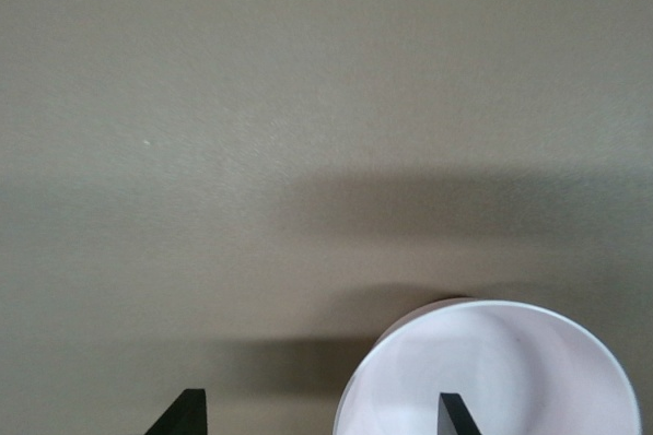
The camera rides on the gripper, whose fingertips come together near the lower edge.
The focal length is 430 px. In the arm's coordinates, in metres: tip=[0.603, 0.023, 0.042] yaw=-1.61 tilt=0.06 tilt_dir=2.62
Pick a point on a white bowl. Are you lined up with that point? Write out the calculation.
White bowl: at (544, 388)
Where the gripper would land: (330, 370)
Error right in the picture ~ 0.102 m
Error up in the picture ~ -0.007 m
Picture right, in the arm's axes = (cos(yaw), sin(yaw)) = (cos(-1.61), sin(-1.61)) = (-0.039, -0.999)
Picture up, in the arm's axes = (-sin(yaw), cos(yaw)) = (0.999, -0.039)
Move = error right * picture right + error up * picture up = 0.102 * (-0.039, -0.999) + (-0.007) * (0.999, -0.039) = (-0.011, -0.102) m
Target = tip + move = (0.603, 0.023) + (-0.011, -0.102) = (0.592, -0.079) m
Length of the move = sqrt((-0.011)**2 + (-0.102)**2) = 0.103 m
Lined up (within 0.02 m)? 0.103 >= 0.02, so no
